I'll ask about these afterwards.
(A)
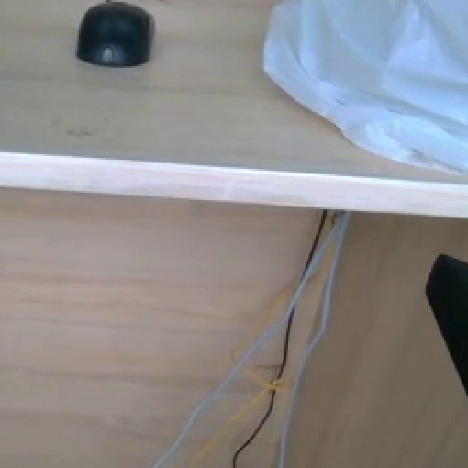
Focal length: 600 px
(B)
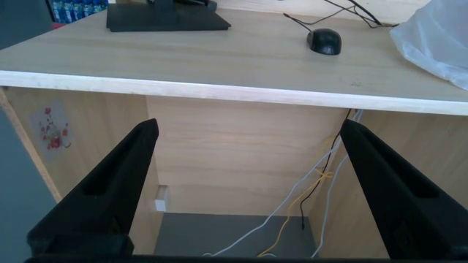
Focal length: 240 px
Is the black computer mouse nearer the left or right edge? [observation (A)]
left
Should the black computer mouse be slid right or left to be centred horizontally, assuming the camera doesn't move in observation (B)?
left
